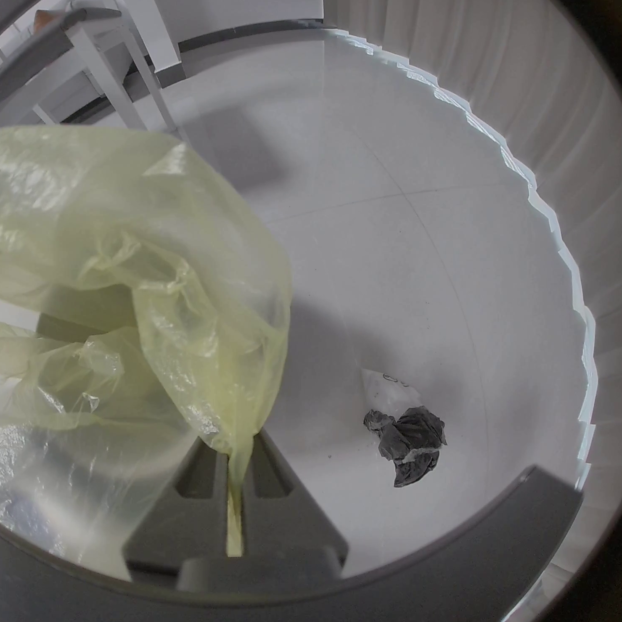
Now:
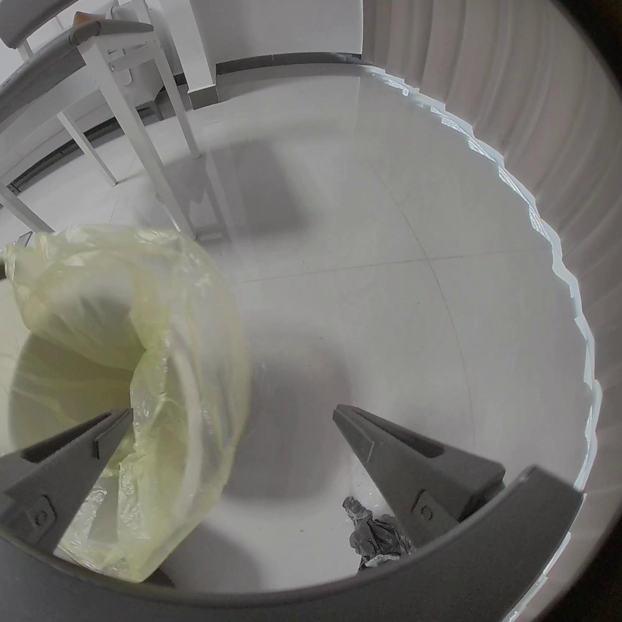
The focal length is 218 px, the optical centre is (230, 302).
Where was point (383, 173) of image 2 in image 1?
[353, 125]
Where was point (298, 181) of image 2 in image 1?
[274, 138]
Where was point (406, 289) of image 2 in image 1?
[386, 220]
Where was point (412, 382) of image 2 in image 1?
[405, 301]
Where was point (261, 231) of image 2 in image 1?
[245, 186]
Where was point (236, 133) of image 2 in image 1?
[208, 103]
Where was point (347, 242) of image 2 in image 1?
[326, 186]
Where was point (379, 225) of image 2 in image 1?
[354, 169]
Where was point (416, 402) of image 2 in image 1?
[412, 319]
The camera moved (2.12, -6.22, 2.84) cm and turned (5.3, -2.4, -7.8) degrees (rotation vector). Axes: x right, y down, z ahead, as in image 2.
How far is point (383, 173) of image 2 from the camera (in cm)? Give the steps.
In image 1: (353, 125)
Lens distortion: too large to triangulate
Depth ≈ 46.7 cm
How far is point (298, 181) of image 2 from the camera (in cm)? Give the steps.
In image 1: (274, 138)
Lens distortion: too large to triangulate
Depth ≈ 50.7 cm
